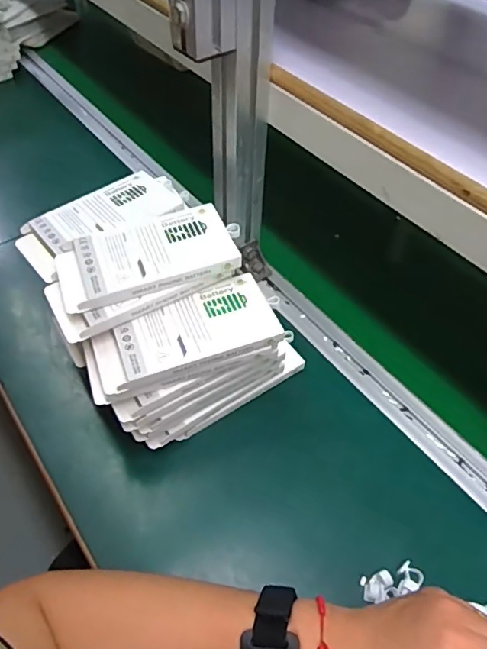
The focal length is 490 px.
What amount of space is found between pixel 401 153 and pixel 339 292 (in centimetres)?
28.4

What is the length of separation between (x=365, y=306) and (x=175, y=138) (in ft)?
2.332

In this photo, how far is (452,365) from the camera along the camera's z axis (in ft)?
2.083

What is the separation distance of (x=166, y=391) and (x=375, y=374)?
0.238 meters

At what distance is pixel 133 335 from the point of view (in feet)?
1.320

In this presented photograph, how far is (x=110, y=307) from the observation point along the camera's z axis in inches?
15.76

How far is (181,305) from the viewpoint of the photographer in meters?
0.426

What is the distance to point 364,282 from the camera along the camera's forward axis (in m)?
0.656

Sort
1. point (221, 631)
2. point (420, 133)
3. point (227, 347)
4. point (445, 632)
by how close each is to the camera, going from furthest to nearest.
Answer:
point (420, 133) → point (227, 347) → point (221, 631) → point (445, 632)

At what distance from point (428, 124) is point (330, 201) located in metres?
0.137

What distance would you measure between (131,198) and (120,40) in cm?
80.5

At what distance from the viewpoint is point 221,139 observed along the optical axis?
19.41 inches

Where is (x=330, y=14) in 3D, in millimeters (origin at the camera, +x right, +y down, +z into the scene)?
(96, -341, 556)

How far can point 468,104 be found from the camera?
1.861 ft

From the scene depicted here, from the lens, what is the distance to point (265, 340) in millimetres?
402

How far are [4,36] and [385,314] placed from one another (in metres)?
0.785

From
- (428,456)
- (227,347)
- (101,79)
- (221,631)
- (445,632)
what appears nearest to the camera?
(445,632)

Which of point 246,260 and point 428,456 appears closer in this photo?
point 428,456

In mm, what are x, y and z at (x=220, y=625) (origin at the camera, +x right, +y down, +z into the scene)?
(-15, 198, 316)

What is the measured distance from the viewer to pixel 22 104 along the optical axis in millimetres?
855

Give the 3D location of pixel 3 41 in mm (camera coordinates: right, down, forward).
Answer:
(-410, -483, 837)

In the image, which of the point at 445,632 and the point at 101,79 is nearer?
the point at 445,632

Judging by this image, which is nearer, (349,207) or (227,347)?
(227,347)
